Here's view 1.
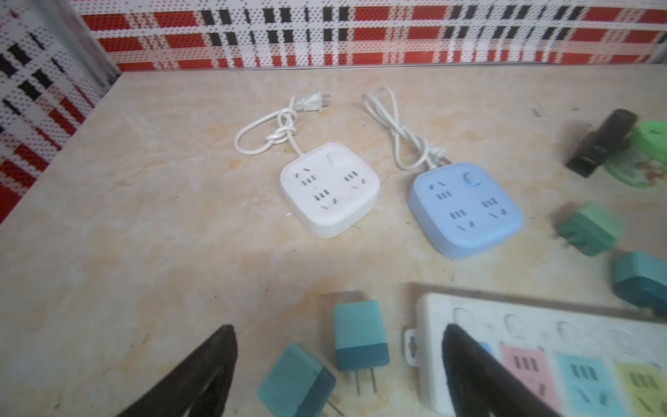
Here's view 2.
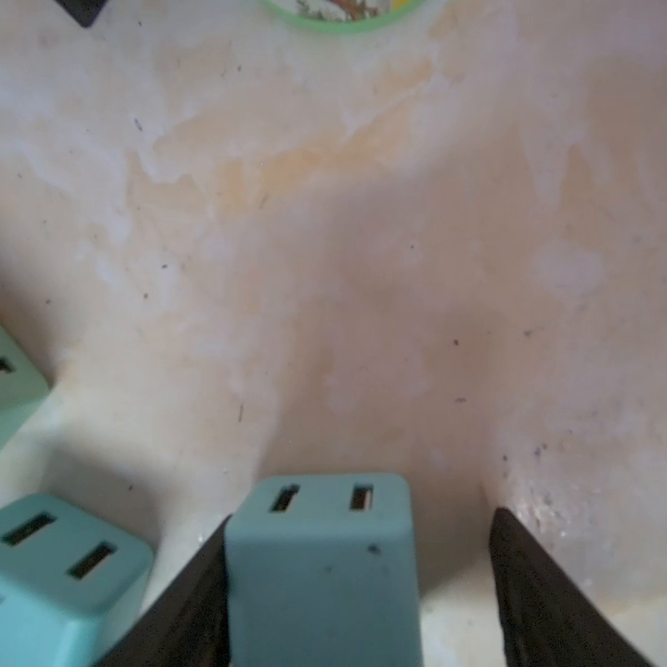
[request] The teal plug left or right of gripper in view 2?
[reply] left
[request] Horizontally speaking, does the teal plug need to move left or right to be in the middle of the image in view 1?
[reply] left
